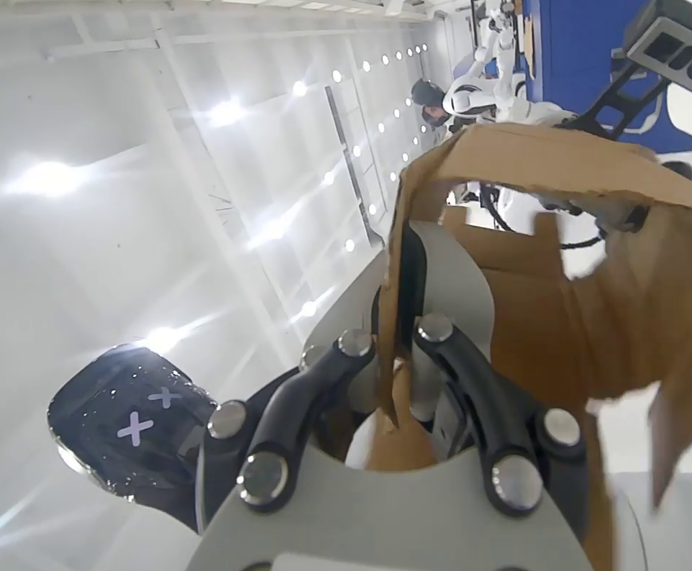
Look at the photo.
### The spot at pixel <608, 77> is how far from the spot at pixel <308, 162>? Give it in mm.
About 4647 mm

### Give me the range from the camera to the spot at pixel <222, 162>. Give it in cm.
About 410.9 cm

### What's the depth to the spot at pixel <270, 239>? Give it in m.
About 4.629 m

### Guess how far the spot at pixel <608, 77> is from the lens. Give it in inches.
About 35.5 in

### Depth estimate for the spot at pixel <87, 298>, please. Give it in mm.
About 3270 mm

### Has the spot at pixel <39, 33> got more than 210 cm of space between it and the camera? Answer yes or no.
Yes

